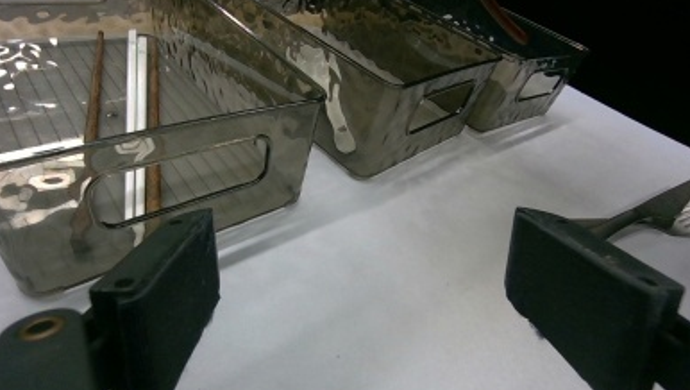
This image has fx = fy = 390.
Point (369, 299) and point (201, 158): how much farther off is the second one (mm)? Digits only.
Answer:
47
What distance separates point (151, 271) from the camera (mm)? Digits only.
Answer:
66
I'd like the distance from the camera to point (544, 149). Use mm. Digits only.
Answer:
395
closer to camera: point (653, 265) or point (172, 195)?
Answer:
point (172, 195)
